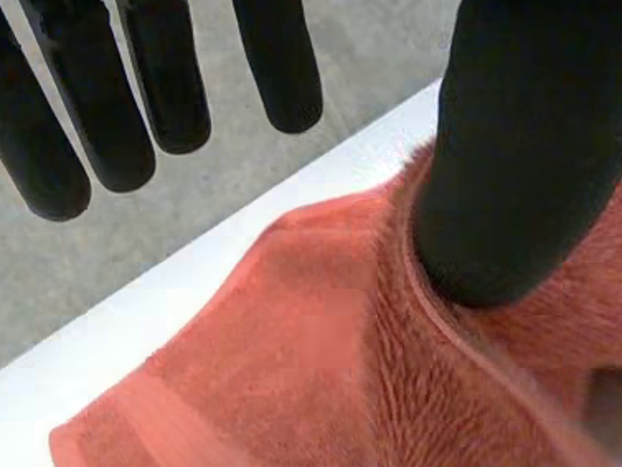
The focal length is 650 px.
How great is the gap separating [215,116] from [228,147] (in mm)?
34

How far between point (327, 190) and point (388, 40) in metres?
0.224

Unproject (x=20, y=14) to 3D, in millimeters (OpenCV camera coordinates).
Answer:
(-267, -202, 573)

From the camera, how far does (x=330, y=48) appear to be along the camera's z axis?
0.687 meters

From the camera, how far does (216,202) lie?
26.26 inches

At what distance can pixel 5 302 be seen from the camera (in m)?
0.605

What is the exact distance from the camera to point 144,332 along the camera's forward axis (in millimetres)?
493

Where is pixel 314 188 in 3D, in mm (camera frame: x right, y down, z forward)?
(2, -41, 607)

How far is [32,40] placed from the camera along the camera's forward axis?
0.580m

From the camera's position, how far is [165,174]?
0.644 m

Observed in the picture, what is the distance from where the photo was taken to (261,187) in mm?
681

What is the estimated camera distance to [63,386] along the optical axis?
18.66 inches

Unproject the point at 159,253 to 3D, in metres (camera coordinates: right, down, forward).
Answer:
(-0.156, 0.020, 0.652)

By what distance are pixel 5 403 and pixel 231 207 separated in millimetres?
288

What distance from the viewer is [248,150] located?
671 millimetres
